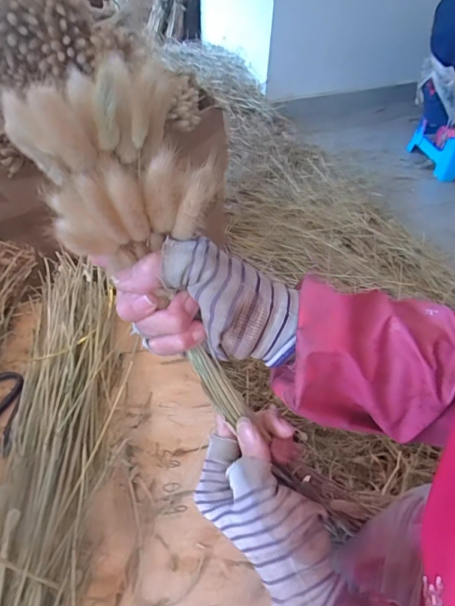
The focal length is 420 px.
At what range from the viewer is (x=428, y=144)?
192.5cm

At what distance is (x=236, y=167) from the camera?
6.027 feet

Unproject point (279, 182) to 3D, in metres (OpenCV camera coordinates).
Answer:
(0.212, -0.491, 1.747)

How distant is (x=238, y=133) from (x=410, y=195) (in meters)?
0.812

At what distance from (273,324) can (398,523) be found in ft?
0.807

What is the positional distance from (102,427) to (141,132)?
0.332 metres

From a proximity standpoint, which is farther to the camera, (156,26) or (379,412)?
(156,26)

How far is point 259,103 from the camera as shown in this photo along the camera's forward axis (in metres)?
2.060

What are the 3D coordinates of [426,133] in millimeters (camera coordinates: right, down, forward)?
(882, -754, 1920)

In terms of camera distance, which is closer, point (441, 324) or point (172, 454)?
point (441, 324)

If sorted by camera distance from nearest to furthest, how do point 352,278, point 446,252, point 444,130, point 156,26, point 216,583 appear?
point 216,583, point 352,278, point 446,252, point 444,130, point 156,26

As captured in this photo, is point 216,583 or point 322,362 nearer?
point 322,362

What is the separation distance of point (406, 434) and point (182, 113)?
2.559 ft

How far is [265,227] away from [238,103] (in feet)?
2.985

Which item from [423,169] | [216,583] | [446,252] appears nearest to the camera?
[216,583]

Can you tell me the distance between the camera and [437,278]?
1354 mm

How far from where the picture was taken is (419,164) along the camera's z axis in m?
1.991

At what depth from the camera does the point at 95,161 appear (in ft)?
0.829

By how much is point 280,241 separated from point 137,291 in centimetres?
122.3

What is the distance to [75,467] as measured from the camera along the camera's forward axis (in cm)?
40.6

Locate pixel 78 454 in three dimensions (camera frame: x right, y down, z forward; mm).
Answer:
(-149, 152, 415)

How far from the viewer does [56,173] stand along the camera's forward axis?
258 mm

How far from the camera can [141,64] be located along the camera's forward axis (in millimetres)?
775
